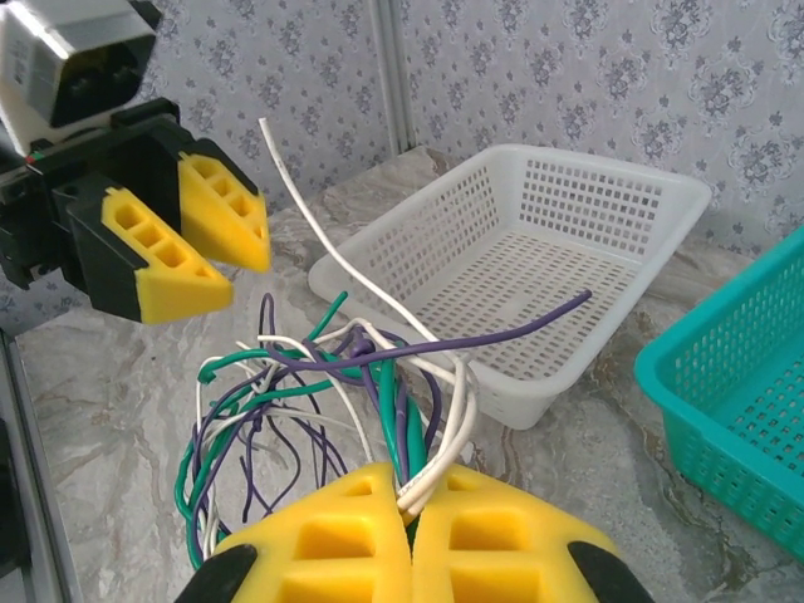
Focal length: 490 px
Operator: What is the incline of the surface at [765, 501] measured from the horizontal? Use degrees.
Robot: 75
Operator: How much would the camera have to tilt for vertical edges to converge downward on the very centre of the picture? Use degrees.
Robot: 51
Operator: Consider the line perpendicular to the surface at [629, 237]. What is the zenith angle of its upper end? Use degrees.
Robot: 74
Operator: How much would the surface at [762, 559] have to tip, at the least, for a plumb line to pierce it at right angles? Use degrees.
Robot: 0
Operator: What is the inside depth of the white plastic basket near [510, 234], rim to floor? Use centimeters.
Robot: 10.0
